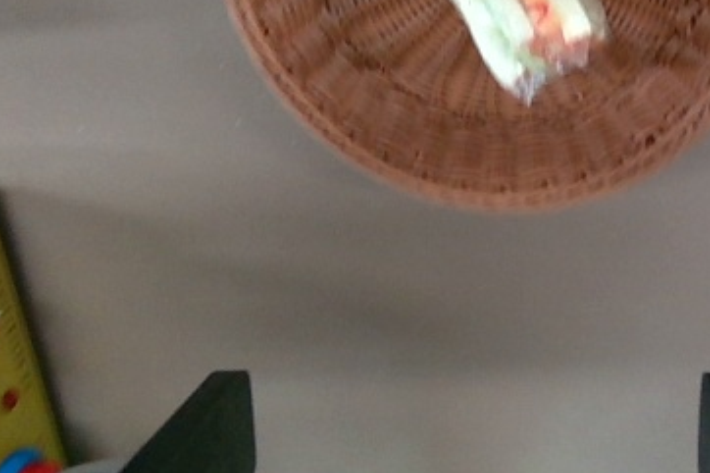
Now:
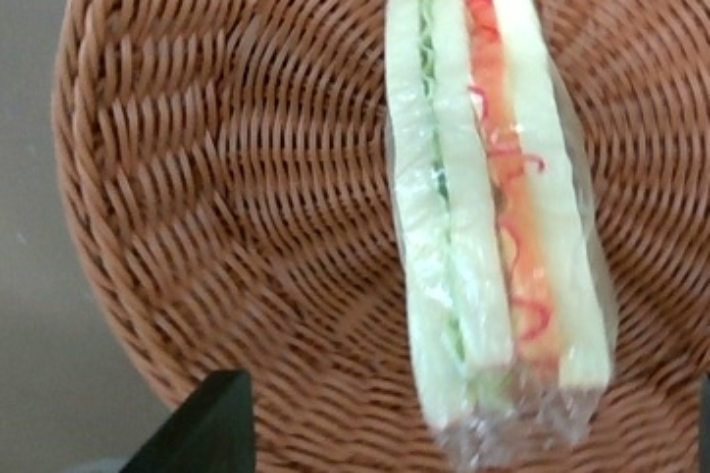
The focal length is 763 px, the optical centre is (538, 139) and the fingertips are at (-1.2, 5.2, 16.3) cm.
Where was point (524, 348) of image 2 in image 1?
[539, 28]
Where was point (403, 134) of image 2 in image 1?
out of view
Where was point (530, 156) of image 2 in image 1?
out of view
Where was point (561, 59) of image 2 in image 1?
out of view
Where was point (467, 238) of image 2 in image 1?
out of view
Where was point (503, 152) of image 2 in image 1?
out of view
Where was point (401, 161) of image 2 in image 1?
out of view
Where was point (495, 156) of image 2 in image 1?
out of view
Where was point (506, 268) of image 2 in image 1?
out of view
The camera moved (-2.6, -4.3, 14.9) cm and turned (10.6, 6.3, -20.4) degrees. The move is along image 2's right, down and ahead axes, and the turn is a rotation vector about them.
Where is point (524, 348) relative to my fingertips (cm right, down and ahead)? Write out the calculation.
In image 1: (539, 28)
Lens distortion: small
Without the rotation = (539, 28) rotated by (-10.6, -6.3, 20.4) degrees = (470, 159)
Parallax in y = 159 - 348 = -189 px
Pixels from centre = 159 - 139 = 20 px
Depth = (focal length * move down - pixels from centre * move ahead) / parallax = (763 * (-4.3) - 20 * 14.9) / (-189) = (-3280.9 - 298) / (-189) = -3578.9 / (-189) = 18.9 cm
Right of the camera = (x - centre x) * depth / focal length = (524 - 538) * 18.9 / 763 = -0.3 cm
Down from the camera = (y - centre y) * depth / focal length = (348 - 139) * 18.9 / 763 = 5.2 cm
Offset = (right, down, depth) - fingertips = (-0.3, 5.2, 18.9) - (-1.2, 5.2, 16.3) = (0.9, 0.0, 2.6) cm
Would closing now pinch that exact spot? no
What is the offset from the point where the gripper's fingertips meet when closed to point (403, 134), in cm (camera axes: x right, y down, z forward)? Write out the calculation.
In image 1: out of view, so can't triangulate
Depth: about 22.4 cm
Right of the camera = (x - centre x) * depth / focal length = (403 - 538) * 22.4 / 763 = -4.0 cm
Down from the camera = (y - centre y) * depth / focal length = (134 - 139) * 22.4 / 763 = -0.1 cm
Offset = (right, down, depth) - fingertips = (-4.0, -0.1, 22.4) - (-1.2, 5.2, 16.3) = (-2.8, -5.3, 6.1) cm
Would closing now pinch that exact spot? no
